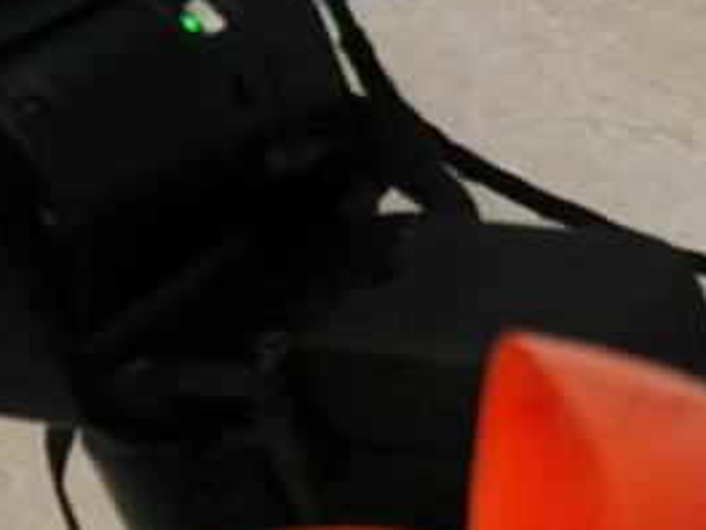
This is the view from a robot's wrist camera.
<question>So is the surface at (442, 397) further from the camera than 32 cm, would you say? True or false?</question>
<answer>false</answer>
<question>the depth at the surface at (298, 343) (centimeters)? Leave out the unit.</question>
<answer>20.7</answer>
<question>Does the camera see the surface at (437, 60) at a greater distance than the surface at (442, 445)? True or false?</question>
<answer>true</answer>
